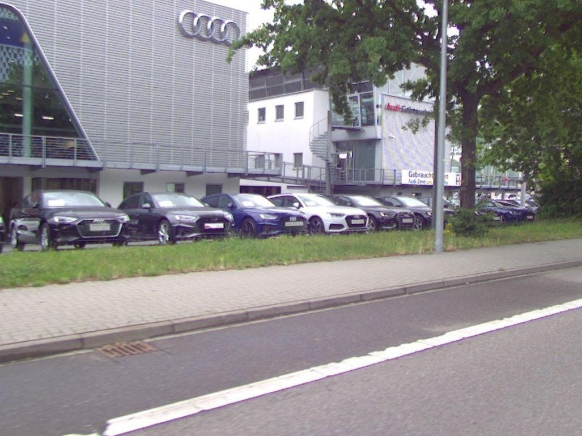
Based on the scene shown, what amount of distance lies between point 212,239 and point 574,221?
59.5ft

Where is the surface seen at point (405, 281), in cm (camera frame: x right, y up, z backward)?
(182, -97, -904)

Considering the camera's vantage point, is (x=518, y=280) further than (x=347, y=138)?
No

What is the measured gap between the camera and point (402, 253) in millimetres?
12291

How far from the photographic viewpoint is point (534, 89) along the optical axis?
17379 millimetres

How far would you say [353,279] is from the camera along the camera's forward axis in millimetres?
8972

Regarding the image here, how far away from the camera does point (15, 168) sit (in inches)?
1005

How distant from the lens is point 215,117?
31.9 meters

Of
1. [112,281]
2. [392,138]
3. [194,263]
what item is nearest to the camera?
[112,281]

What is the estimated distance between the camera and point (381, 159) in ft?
135

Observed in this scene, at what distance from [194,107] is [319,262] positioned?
22.3 meters

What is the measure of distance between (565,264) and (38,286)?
10343 mm

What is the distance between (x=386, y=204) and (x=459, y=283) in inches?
377

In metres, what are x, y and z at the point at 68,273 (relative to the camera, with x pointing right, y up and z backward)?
(-3.20, -0.76, -8.09)

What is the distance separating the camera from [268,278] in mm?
8751

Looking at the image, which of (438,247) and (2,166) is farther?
(2,166)

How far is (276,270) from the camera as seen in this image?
9488 mm

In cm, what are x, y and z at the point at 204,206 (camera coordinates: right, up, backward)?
(-217, 28, -1414)

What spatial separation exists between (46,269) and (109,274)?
92cm

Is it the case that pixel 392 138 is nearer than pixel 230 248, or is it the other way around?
pixel 230 248

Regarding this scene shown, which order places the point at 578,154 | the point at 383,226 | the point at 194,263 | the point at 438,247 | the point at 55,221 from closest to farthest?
the point at 194,263
the point at 55,221
the point at 438,247
the point at 383,226
the point at 578,154

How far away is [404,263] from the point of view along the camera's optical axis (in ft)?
35.6

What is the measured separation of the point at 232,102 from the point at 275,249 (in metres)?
23.0
